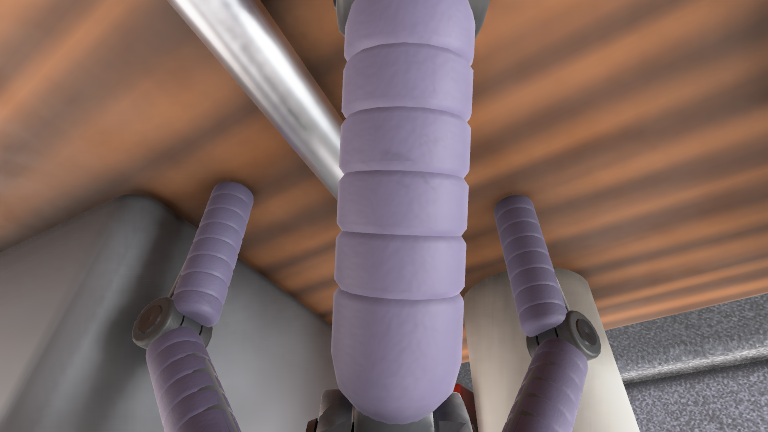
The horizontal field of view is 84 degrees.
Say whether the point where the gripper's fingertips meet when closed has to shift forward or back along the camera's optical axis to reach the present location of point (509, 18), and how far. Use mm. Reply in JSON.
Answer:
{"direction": "back", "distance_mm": 27}

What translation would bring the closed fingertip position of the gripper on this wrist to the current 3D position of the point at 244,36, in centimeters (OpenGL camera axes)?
(-2.8, 1.4, 3.9)

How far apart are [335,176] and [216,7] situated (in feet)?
0.167

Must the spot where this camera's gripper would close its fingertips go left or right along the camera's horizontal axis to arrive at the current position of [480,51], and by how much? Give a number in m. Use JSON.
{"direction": "right", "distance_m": 0.026}

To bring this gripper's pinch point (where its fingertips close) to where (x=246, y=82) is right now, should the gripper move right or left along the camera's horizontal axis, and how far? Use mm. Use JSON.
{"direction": "left", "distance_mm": 30}

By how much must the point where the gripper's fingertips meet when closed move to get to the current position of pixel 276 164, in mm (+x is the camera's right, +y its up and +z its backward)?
(-34, -7, -10)

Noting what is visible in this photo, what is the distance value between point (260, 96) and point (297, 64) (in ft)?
0.038

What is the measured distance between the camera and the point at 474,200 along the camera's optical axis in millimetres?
151

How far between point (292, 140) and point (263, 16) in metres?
0.030

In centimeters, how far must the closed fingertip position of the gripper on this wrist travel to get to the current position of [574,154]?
6.2

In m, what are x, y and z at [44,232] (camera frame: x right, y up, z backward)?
(-0.127, -0.006, -0.159)

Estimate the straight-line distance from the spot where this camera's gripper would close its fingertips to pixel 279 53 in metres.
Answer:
0.042

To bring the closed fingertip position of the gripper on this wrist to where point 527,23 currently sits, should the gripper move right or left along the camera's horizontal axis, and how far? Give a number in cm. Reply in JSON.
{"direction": "right", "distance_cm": 3.6}

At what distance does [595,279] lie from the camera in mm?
192

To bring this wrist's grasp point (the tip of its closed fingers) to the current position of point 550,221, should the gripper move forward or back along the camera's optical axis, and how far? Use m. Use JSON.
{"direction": "forward", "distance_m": 0.032}

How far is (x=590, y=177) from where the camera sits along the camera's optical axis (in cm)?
14.2

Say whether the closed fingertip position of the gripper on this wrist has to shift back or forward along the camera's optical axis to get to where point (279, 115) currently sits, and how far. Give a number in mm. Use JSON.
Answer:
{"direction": "back", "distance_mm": 24}

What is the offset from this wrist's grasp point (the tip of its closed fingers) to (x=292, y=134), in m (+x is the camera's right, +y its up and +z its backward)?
(-0.022, -0.003, 0.020)

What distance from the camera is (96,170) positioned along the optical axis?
5.54 inches

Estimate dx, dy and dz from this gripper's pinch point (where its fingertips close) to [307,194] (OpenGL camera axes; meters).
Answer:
(-0.026, -0.017, -0.021)
